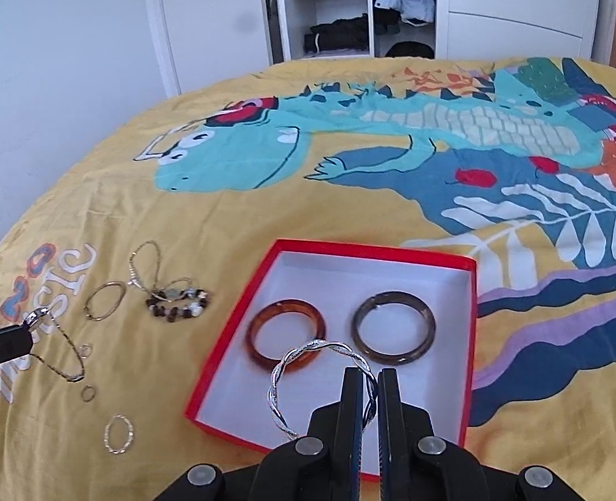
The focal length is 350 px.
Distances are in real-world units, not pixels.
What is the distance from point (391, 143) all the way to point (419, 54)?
4.836 ft

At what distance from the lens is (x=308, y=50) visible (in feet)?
5.09

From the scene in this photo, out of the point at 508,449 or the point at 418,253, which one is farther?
the point at 418,253

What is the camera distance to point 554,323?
0.839 feet

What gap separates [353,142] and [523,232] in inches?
13.27

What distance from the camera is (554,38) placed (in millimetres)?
1013

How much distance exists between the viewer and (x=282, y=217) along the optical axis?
443 mm

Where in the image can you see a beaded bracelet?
[177,303]

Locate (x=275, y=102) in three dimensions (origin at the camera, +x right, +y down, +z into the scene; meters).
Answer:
(-0.091, -0.366, 0.803)

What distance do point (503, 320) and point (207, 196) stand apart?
44.2cm

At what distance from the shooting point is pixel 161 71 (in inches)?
84.50

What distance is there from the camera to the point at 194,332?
0.34m

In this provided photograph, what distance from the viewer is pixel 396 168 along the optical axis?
490 mm

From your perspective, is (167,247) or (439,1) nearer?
(167,247)

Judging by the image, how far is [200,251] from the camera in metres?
0.43

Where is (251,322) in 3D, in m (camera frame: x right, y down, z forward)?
(-0.055, 0.067, 0.322)

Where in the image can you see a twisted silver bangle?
(306, 364)

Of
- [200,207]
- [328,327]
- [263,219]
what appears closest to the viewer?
[328,327]

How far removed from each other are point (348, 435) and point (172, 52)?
8.741ft
